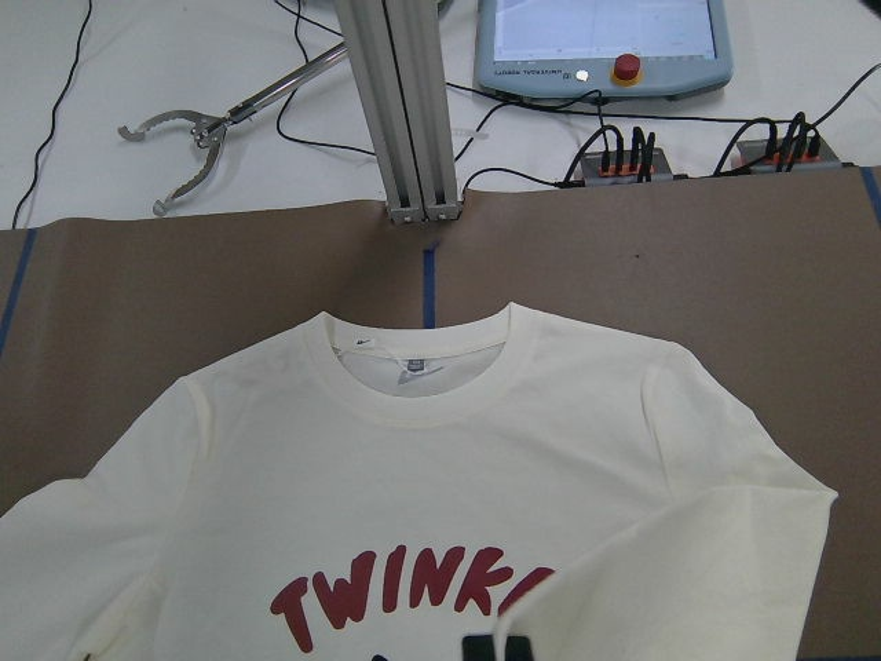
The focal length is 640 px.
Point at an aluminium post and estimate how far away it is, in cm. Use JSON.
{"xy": [401, 110], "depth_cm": 47.6}
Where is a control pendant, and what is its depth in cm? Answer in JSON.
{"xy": [599, 42], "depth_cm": 77.2}
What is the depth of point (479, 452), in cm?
49.9
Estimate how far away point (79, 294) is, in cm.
59.9
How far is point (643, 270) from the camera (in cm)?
55.5
